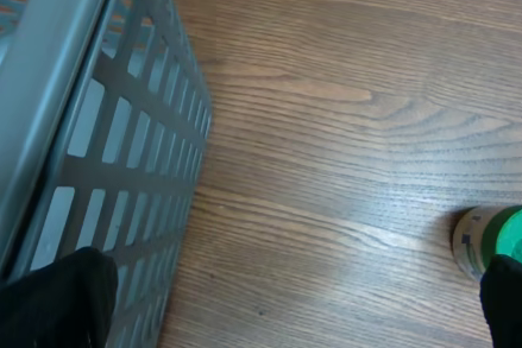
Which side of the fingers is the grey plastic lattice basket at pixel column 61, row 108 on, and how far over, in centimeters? 5.0 centimeters to the left
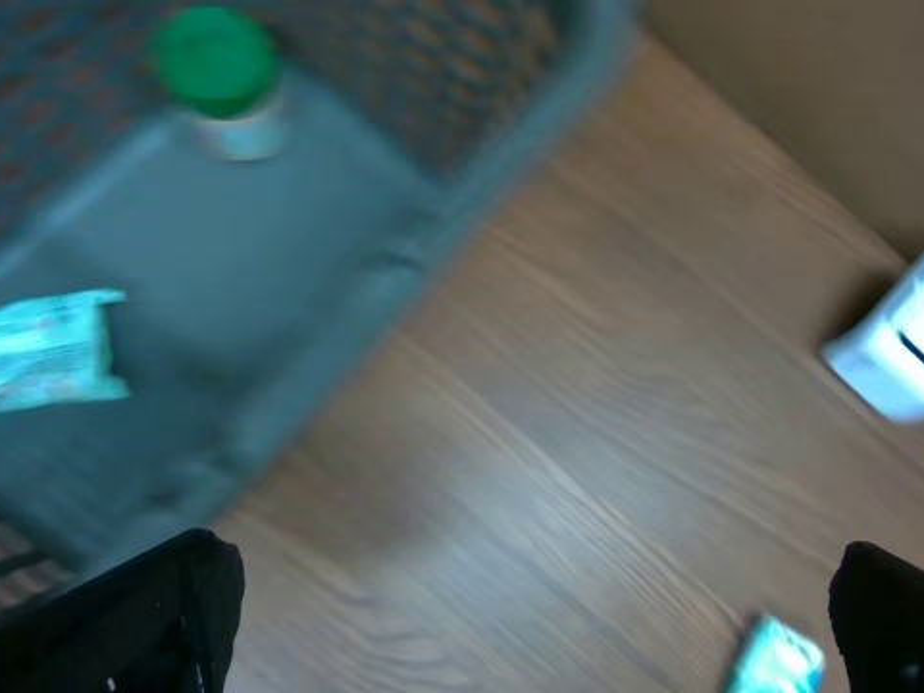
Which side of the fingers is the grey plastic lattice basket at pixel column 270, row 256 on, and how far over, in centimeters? 19.0 centimeters to the left
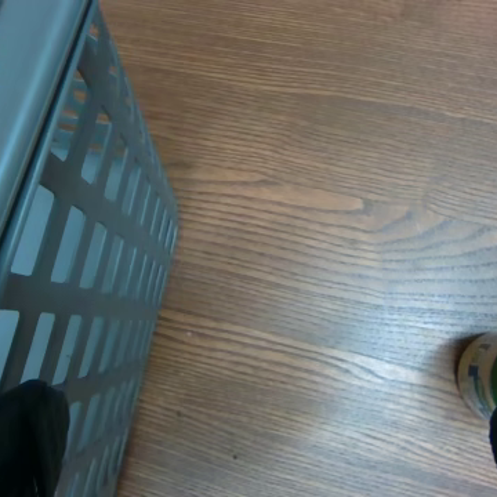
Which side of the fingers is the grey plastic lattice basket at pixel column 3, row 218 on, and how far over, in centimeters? 5.0 centimeters to the left
